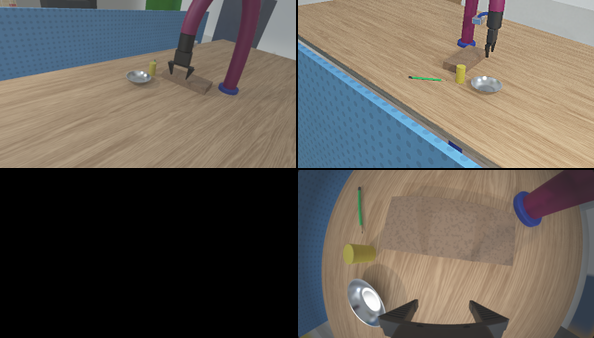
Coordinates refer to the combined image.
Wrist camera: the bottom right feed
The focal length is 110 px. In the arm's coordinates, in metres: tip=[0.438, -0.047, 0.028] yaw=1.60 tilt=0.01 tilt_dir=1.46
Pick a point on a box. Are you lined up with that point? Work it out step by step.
Box: at (450, 229)
Spot straight below the gripper: (443, 287)
Error right in the image ≈ 0.007 m
Error up in the image ≈ 0.098 m
Image right, in the arm's axes = (cos(yaw), sin(yaw)) = (cos(1.60), sin(1.60)) = (-0.029, 1.000)
Image up, in the arm's axes = (-sin(yaw), cos(yaw)) = (-1.000, -0.029)
Move = error right · image right + error up · image up = 0.007 · (-0.029, 1.000) + 0.098 · (-1.000, -0.029) = (-0.098, 0.004) m
New position = tip + move = (0.438, -0.047) + (-0.098, 0.004) = (0.340, -0.043) m
Length of the move = √((-0.098)² + 0.004²) = 0.098 m
Lined up (within 0.02 m)? 0.098 ≥ 0.02, so no
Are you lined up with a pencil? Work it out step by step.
Pencil: at (359, 209)
Spot straight below the gripper: (443, 287)
Error right in the image ≈ -0.208 m
Error up in the image ≈ 0.165 m
Image right, in the arm's axes = (cos(yaw), sin(yaw)) = (cos(1.60), sin(1.60)) = (-0.029, 1.000)
Image up, in the arm's axes = (-sin(yaw), cos(yaw)) = (-1.000, -0.029)
Move = error right · image right + error up · image up = -0.208 · (-0.029, 1.000) + 0.165 · (-1.000, -0.029) = (-0.159, -0.213) m
New position = tip + move = (0.438, -0.047) + (-0.159, -0.213) = (0.279, -0.260) m
Length of the move = √((-0.159)² + (-0.213)²) = 0.266 m
Lined up (within 0.02 m)? 0.266 ≥ 0.02, so no
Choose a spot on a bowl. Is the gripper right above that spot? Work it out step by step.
Bowl: at (365, 302)
Spot straight below the gripper: (443, 287)
Error right in the image ≈ -0.189 m
Error up in the image ≈ -0.059 m
Image right, in the arm's axes = (cos(yaw), sin(yaw)) = (cos(1.60), sin(1.60)) = (-0.029, 1.000)
Image up, in the arm's axes = (-sin(yaw), cos(yaw)) = (-1.000, -0.029)
Move = error right · image right + error up · image up = -0.189 · (-0.029, 1.000) + (-0.059) · (-1.000, -0.029) = (0.064, -0.187) m
New position = tip + move = (0.438, -0.047) + (0.064, -0.187) = (0.502, -0.234) m
Length of the move = √(0.064² + (-0.187)²) = 0.198 m
Lined up (within 0.02 m)? 0.198 ≥ 0.02, so no
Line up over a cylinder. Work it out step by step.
Cylinder: at (358, 254)
Spot straight below the gripper: (443, 287)
Error right in the image ≈ -0.143 m
Error up in the image ≈ 0.059 m
Image right, in the arm's axes = (cos(yaw), sin(yaw)) = (cos(1.60), sin(1.60)) = (-0.029, 1.000)
Image up, in the arm's axes = (-sin(yaw), cos(yaw)) = (-1.000, -0.029)
Move = error right · image right + error up · image up = -0.143 · (-0.029, 1.000) + 0.059 · (-1.000, -0.029) = (-0.055, -0.145) m
New position = tip + move = (0.438, -0.047) + (-0.055, -0.145) = (0.383, -0.192) m
Length of the move = √((-0.055)² + (-0.145)²) = 0.155 m
Lined up to begin with (within 0.02 m)? 0.155 ≥ 0.02, so no
